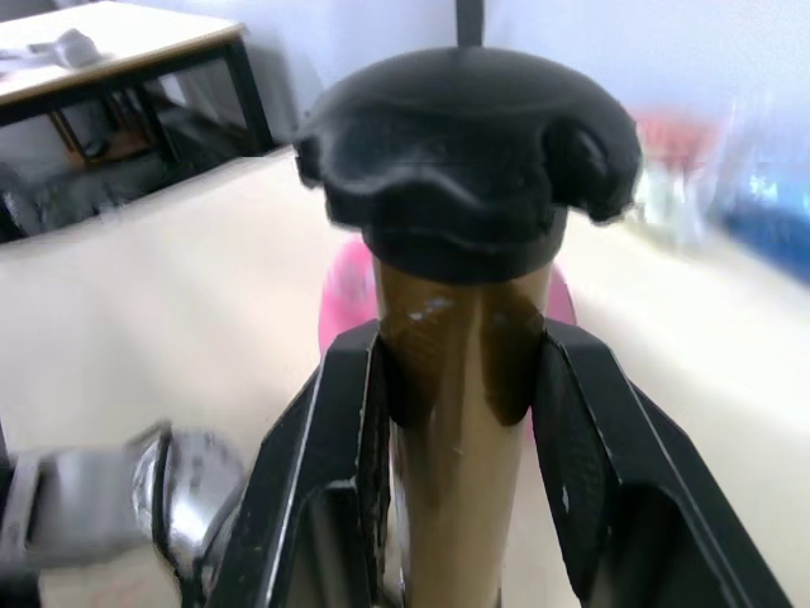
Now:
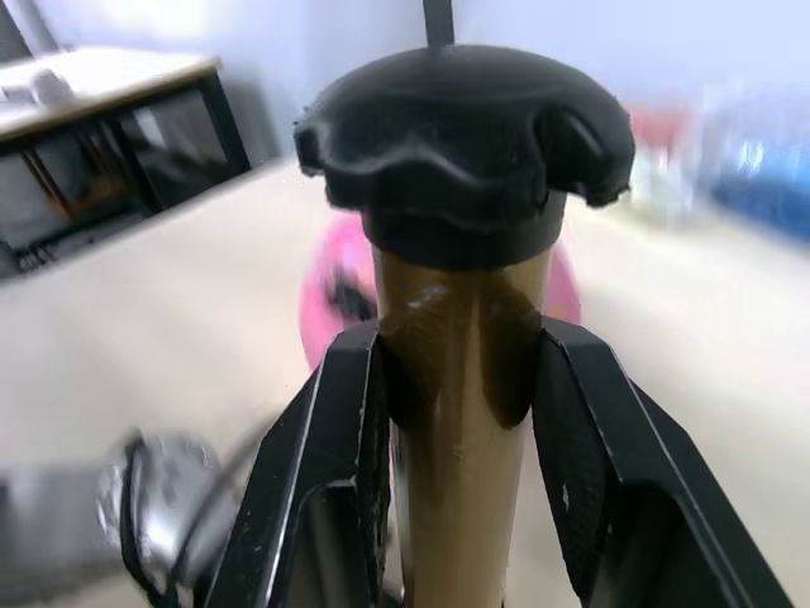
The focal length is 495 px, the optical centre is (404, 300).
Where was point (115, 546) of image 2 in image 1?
[147, 529]
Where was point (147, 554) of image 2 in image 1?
[174, 537]
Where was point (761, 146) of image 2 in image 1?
[778, 175]
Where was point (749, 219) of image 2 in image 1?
[758, 247]
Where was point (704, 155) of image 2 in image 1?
[720, 179]
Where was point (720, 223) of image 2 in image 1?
[729, 248]
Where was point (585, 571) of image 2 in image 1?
on the gripper
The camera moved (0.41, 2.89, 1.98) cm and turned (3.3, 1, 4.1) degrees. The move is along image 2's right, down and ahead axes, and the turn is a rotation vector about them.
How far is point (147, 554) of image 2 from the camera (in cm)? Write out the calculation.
Match in image 1: (174, 537)
Lens distortion: small
With the camera's turn undone = (174, 537) rotated by (-3.3, -1, -4.1) degrees = (175, 592)
Shift in y = 592 - 554 = 38 px
Pixels from centre = 592 - 300 = 292 px
Depth = (focal length × move down - pixels from centre × move ahead) / shift = (495 × 2.89 - 292 × 1.98) / 38 = (1430.55 - 578.16) / 38 = 852.39 / 38 = 22.4 cm
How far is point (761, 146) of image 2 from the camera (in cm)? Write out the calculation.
Match in image 1: (778, 175)
Lens distortion: too large to triangulate
Estimated depth ≈ 47.6 cm
